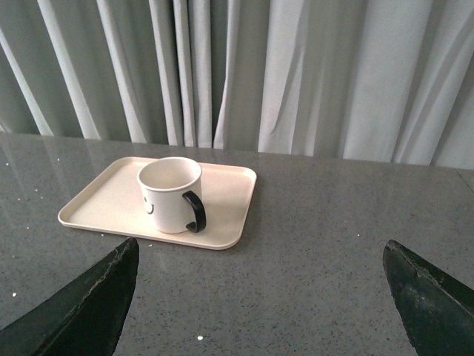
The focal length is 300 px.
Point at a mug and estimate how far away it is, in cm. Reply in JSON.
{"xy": [170, 179], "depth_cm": 48.6}
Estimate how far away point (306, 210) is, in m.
0.499
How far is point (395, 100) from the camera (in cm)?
54.1
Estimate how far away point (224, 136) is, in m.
0.679
